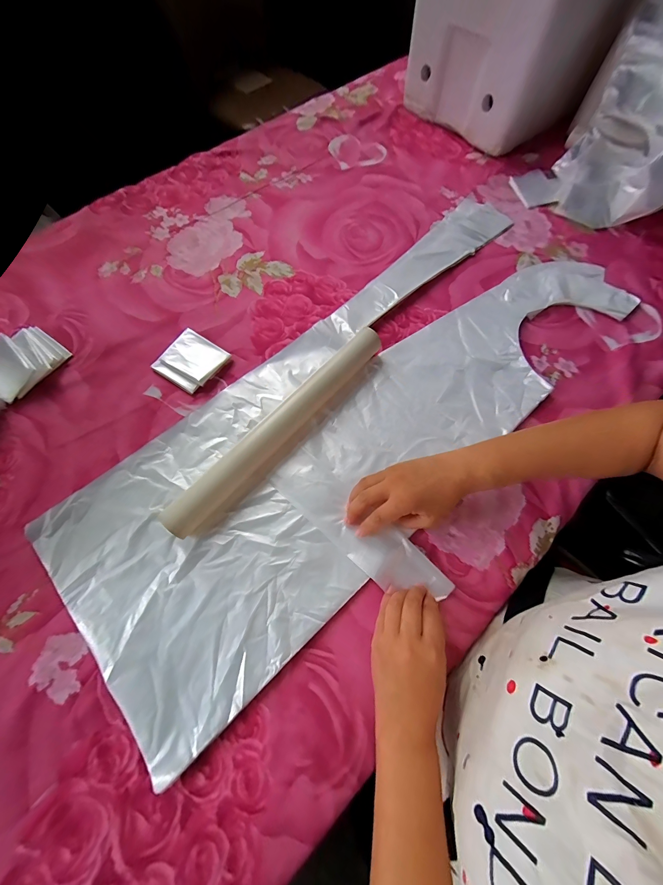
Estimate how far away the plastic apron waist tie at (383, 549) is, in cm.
37.0
